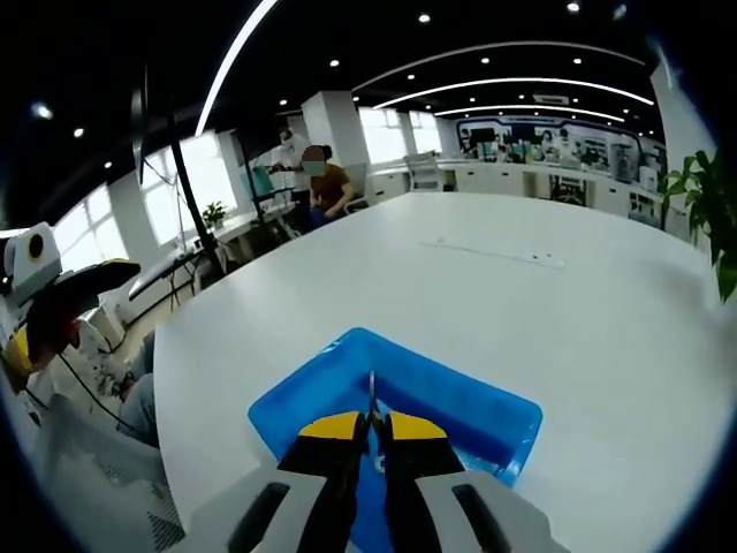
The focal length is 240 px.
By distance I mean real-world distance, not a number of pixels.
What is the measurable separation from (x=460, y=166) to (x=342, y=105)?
7.929 ft

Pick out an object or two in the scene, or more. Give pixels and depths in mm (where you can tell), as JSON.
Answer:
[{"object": "tweezers", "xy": [371, 398]}, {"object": "container", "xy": [472, 409], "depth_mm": 144}]

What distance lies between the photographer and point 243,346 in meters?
0.309

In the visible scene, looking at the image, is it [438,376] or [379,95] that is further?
[379,95]

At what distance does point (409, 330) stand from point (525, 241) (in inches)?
13.34

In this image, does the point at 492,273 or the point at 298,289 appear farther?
the point at 298,289

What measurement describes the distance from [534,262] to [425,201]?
62.4 centimetres

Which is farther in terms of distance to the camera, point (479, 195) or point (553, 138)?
point (553, 138)

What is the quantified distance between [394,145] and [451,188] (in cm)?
319.5

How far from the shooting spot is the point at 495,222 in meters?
0.534

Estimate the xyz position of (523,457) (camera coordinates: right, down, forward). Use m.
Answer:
(0.079, 0.085, 0.087)

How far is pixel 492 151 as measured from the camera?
3.959 metres

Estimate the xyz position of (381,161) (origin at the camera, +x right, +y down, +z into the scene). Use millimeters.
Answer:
(213, -2945, 4811)

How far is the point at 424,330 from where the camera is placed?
0.269 m

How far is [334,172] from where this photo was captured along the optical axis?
6.259 ft

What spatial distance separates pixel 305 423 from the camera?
0.185 meters

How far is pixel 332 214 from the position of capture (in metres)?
1.929

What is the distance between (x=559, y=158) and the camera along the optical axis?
311.2 cm
